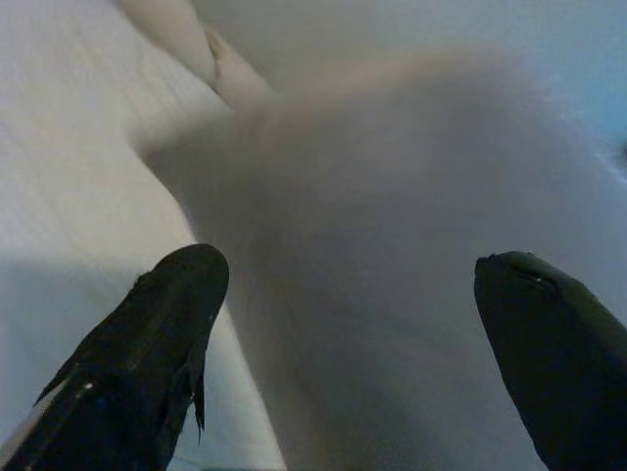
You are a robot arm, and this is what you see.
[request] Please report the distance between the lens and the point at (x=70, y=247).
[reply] 13.6 in
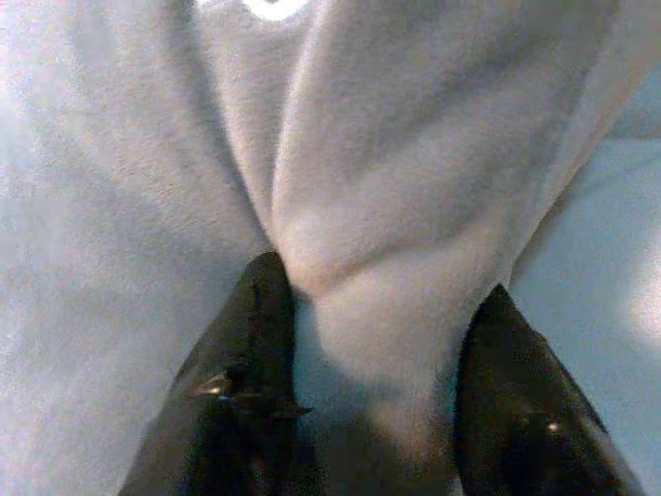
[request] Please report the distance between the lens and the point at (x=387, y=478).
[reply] 2.8 in
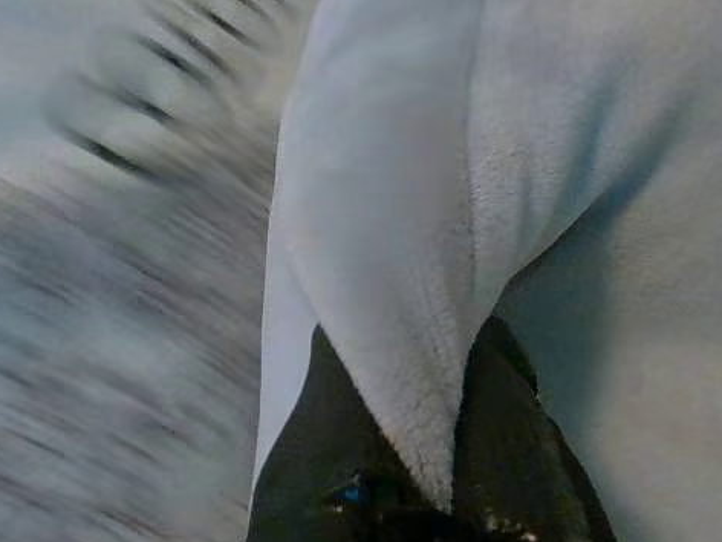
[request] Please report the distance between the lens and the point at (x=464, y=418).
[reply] 2.5 in
